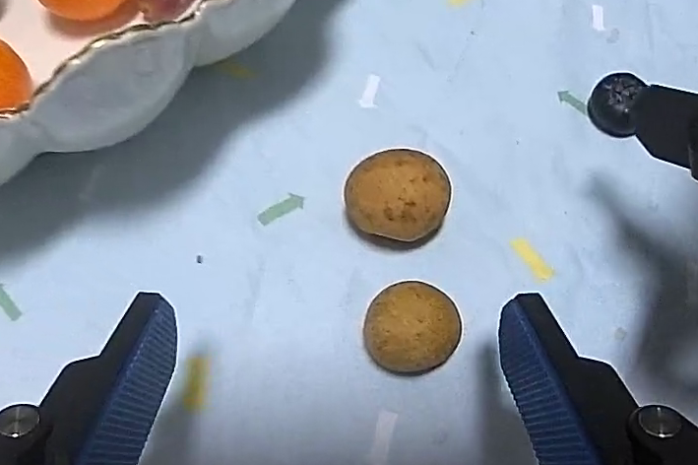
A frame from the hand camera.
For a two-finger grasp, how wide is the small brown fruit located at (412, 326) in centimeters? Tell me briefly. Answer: About 2.4 centimeters across.
